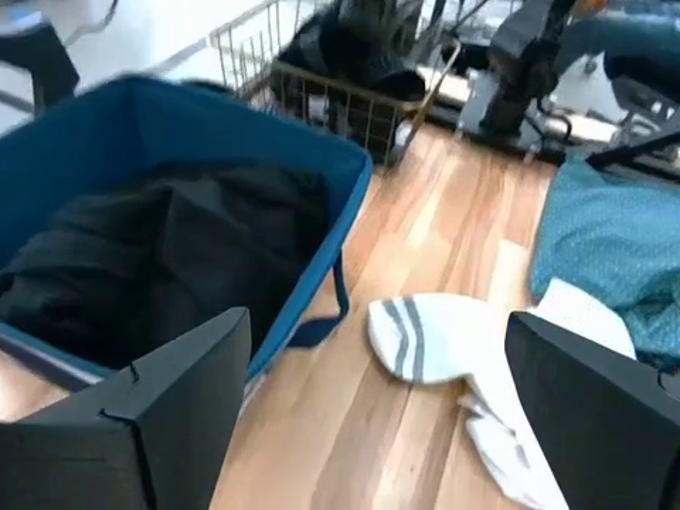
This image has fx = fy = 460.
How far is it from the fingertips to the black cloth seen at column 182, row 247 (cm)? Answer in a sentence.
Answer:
Measured at the fingertips, my distance to the black cloth seen at column 182, row 247 is 29.8 centimetres.
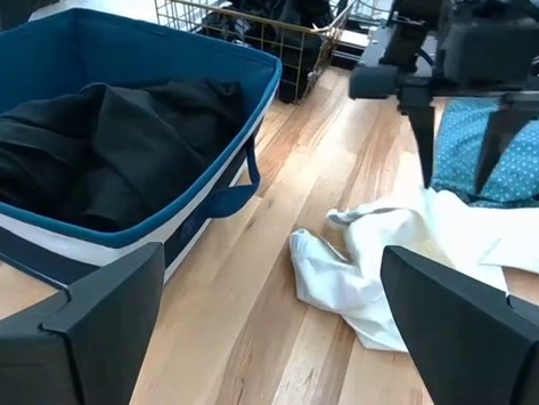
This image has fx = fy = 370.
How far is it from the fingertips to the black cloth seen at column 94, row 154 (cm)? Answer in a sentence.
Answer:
Measured at the fingertips, my distance to the black cloth seen at column 94, row 154 is 28.5 centimetres.
